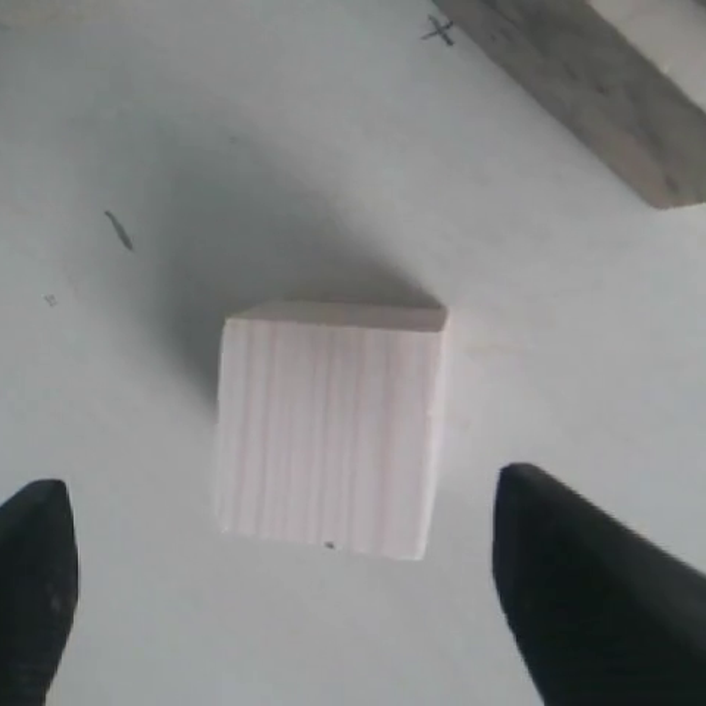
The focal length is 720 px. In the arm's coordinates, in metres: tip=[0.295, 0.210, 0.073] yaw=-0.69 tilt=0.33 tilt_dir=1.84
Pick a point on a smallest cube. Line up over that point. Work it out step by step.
Smallest cube: at (327, 386)
Spot straight below the gripper: (326, 449)
Offset right in the picture ≈ -0.001 m
Offset up in the picture ≈ 0.014 m
Picture right, in the arm's axes = (cos(yaw), sin(yaw)) = (cos(-0.69), sin(-0.69)) = (0.771, -0.637)
Picture up, in the arm's axes = (-sin(yaw), cos(yaw)) = (0.637, 0.771)
Move = offset right × picture right + offset up × picture up = -0.001 × (0.771, -0.637) + 0.014 × (0.637, 0.771) = (0.008, 0.011) m
New position = tip + move = (0.295, 0.210) + (0.008, 0.011) = (0.303, 0.221) m
Distance to move = √(0.008² + 0.011²) = 0.014 m
Lined up before the move (within 0.02 m)? 0.014 < 0.02, so yes
